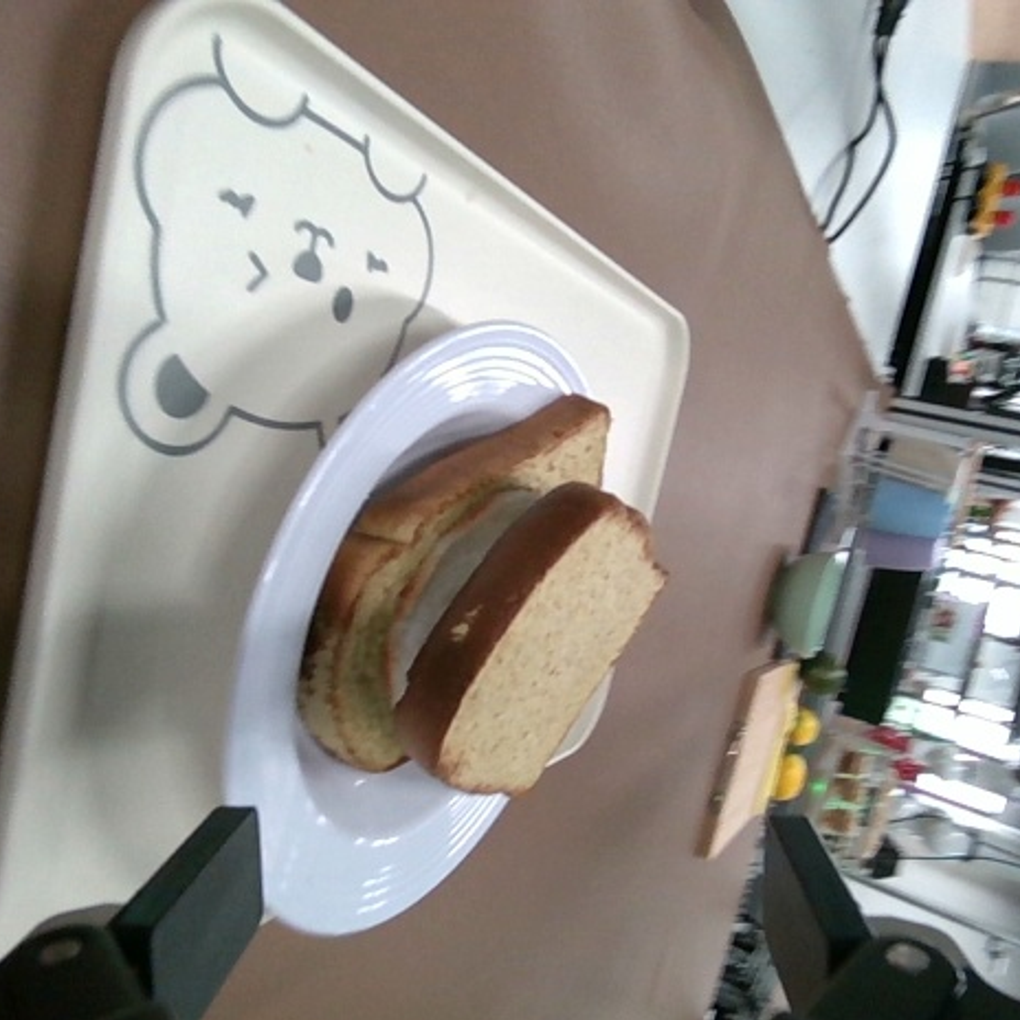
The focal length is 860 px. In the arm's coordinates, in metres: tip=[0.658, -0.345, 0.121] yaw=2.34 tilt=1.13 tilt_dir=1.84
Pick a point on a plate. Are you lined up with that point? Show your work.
Plate: pixel (359, 845)
Going straight down, the gripper lands at: (96, 670)
Error right in the image ≈ 0.051 m
Error up in the image ≈ -0.109 m
Image right, in the arm's axes = (cos(yaw), sin(yaw)) = (cos(2.34), sin(2.34)) = (-0.696, 0.718)
Image up, in the arm's axes = (-sin(yaw), cos(yaw)) = (-0.718, -0.696)
Move = error right · image right + error up · image up = 0.051 · (-0.696, 0.718) + (-0.109) · (-0.718, -0.696) = (0.043, 0.112) m
Goal = tip + move = (0.658, -0.345) + (0.043, 0.112) = (0.701, -0.233) m
Distance to move = √(0.043² + 0.112²) = 0.120 m
Lined up (within 0.02 m)? 0.120 ≥ 0.02, so no
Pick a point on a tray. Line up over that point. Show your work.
Tray: pixel (286, 231)
Going straight down, the gripper lands at: (96, 670)
Error right in the image ≈ 0.088 m
Error up in the image ≈ 0.091 m
Image right, in the arm's axes = (cos(yaw), sin(yaw)) = (cos(2.34), sin(2.34)) = (-0.696, 0.718)
Image up, in the arm's axes = (-sin(yaw), cos(yaw)) = (-0.718, -0.696)
Move = error right · image right + error up · image up = 0.088 · (-0.696, 0.718) + 0.091 · (-0.718, -0.696) = (-0.127, 0.000) m
Goal = tip + move = (0.658, -0.345) + (-0.127, 0.000) = (0.531, -0.345) m
Distance to move = √((-0.127)² + 0.000²) = 0.127 m
Already lined up (within 0.02 m)? 0.127 ≥ 0.02, so no
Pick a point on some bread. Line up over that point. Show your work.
Bread: pixel (535, 627)
Going straight down, the gripper lands at: (96, 670)
Error right in the image ≈ 0.086 m
Error up in the image ≈ -0.018 m (as if seen from straight overhead; perspective puts the point's pixel above the landing spot)
Image right, in the arm's axes = (cos(yaw), sin(yaw)) = (cos(2.34), sin(2.34)) = (-0.696, 0.718)
Image up, in the arm's axes = (-sin(yaw), cos(yaw)) = (-0.718, -0.696)
Move = error right · image right + error up · image up = 0.086 · (-0.696, 0.718) + (-0.018) · (-0.718, -0.696) = (-0.047, 0.074) m
Goal = tip + move = (0.658, -0.345) + (-0.047, 0.074) = (0.611, -0.271) m
Distance to move = √((-0.047)² + 0.074²) = 0.088 m
Already lined up (within 0.02 m)? 0.088 ≥ 0.02, so no
